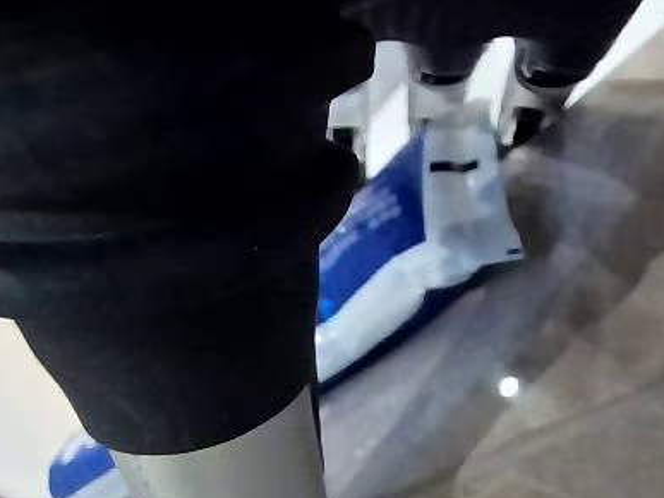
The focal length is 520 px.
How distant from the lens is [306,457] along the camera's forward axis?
75 mm

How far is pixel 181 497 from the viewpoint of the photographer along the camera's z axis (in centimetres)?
6.9

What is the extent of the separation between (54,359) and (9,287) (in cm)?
1.0

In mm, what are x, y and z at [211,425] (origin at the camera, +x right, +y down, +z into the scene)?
(-15, 22, 66)

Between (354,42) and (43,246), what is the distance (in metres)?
0.038

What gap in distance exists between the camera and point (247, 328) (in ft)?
0.200

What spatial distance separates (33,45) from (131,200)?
0.046 ft

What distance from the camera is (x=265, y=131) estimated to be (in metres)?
0.053

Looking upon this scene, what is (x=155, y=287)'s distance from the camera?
55 mm

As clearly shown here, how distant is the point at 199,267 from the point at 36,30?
0.024m

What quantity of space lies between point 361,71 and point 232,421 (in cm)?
4.6

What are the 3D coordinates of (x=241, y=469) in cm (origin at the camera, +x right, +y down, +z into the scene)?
(-1.2, 2.9, 6.9)

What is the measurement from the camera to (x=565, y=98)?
115 mm

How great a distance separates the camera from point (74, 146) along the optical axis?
47 millimetres

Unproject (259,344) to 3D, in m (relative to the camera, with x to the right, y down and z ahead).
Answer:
(-0.008, 0.011, 0.063)

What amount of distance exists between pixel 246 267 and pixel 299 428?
0.028 m

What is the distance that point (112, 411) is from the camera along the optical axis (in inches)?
2.50

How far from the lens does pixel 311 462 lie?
0.250 feet
